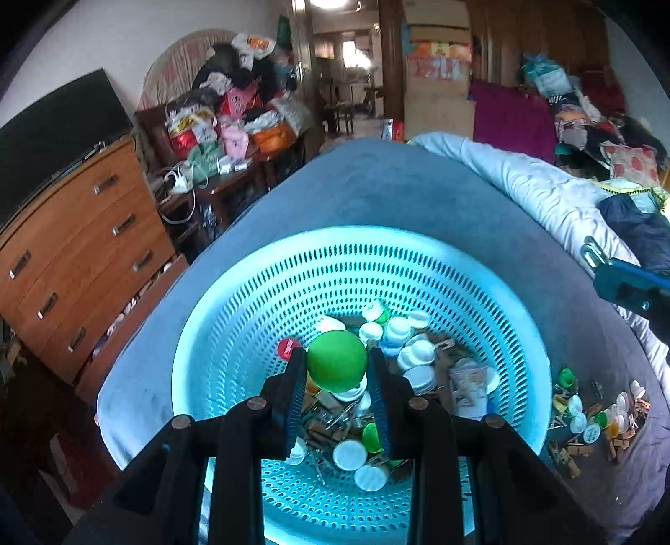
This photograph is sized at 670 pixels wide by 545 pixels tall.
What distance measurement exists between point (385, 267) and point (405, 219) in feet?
0.861

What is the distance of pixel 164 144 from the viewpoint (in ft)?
3.167

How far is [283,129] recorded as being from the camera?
4.567ft

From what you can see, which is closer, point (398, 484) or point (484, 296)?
point (398, 484)

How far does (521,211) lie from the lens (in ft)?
1.935

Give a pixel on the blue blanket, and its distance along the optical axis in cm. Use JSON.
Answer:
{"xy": [397, 185], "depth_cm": 68.8}

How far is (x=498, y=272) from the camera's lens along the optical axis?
0.418 meters

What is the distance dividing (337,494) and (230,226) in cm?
57.9

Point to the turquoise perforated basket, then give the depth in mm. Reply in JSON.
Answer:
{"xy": [259, 293], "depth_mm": 294}

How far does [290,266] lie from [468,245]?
38.0 cm

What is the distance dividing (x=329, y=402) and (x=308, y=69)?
254.3 cm

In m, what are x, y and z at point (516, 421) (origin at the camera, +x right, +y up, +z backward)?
(0.159, -0.118, -0.159)

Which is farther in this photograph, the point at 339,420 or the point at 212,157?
the point at 212,157

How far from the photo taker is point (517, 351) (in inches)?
8.12

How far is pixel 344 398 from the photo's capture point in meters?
0.239

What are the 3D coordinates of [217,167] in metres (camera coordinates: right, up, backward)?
(-0.634, 0.640, -1.166)

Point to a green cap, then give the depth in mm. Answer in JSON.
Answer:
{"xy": [337, 367], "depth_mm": 112}

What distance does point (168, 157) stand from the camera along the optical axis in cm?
101.8

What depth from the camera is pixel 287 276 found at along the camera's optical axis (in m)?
0.316

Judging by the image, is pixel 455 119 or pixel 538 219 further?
pixel 455 119
